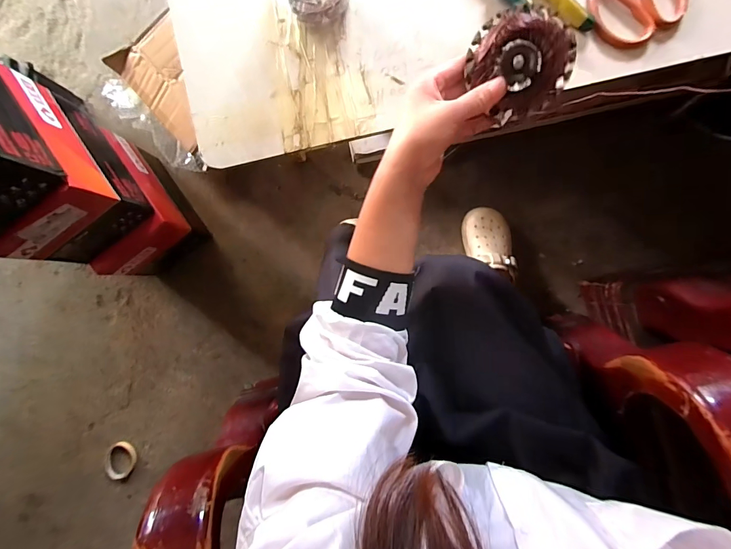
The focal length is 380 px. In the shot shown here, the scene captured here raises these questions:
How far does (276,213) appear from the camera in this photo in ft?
3.119

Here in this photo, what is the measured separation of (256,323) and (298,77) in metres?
0.611

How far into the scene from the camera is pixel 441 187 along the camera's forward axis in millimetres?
897

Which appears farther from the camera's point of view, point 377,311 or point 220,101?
point 220,101

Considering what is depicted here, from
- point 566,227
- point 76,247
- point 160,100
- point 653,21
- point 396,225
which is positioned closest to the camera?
point 396,225

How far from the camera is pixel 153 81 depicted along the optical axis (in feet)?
2.631

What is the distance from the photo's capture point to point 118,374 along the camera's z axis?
100.2cm

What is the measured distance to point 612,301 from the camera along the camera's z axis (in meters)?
0.750

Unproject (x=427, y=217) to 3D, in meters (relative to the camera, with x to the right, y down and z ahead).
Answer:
(0.147, -0.136, 0.910)

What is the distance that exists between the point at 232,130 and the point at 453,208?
0.572 m

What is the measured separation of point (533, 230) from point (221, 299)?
2.569ft

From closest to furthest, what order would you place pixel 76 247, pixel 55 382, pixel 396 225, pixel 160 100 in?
pixel 396 225 < pixel 76 247 < pixel 160 100 < pixel 55 382

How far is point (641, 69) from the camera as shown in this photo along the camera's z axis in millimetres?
470

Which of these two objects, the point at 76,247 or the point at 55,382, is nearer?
the point at 76,247

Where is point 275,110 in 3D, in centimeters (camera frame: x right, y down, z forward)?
(-11.7, -21.1, 48.5)

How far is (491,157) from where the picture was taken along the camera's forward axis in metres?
0.881

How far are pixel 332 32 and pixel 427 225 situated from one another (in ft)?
1.668

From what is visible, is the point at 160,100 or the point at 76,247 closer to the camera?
the point at 76,247

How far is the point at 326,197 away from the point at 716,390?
78.1cm

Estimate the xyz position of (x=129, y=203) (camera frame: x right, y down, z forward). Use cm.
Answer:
(-42.8, -12.8, 67.6)

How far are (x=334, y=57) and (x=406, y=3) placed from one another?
11.2 centimetres

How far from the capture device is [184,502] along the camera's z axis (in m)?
0.432

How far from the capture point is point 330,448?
0.280m
